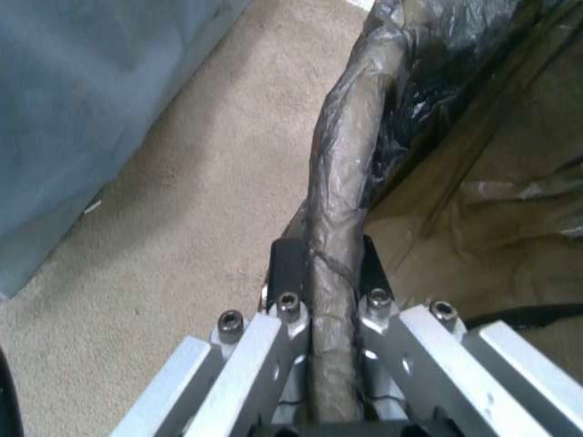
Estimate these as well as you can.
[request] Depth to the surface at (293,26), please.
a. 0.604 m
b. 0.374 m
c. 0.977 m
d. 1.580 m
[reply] a.
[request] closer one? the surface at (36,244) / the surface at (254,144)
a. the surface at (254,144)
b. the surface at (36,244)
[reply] b.
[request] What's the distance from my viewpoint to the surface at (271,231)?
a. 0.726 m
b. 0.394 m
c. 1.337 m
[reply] b.
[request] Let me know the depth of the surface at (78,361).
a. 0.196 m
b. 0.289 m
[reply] b.
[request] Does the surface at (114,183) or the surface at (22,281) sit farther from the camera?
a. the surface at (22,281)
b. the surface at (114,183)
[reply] b.
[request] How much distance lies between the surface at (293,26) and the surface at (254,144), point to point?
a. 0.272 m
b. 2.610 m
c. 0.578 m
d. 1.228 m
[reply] a.
